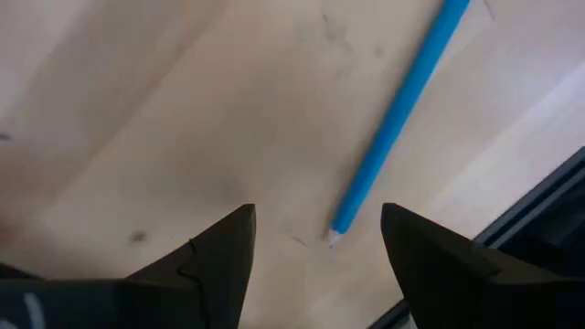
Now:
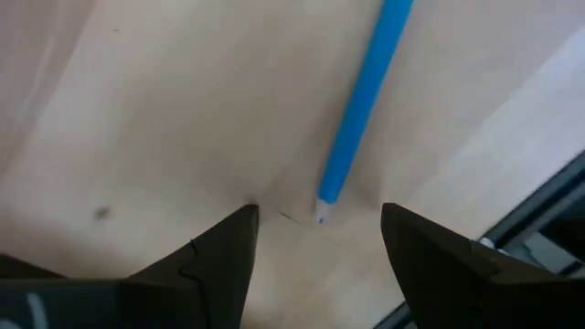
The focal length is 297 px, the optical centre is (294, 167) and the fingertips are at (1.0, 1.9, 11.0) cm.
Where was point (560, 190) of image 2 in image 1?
[529, 206]
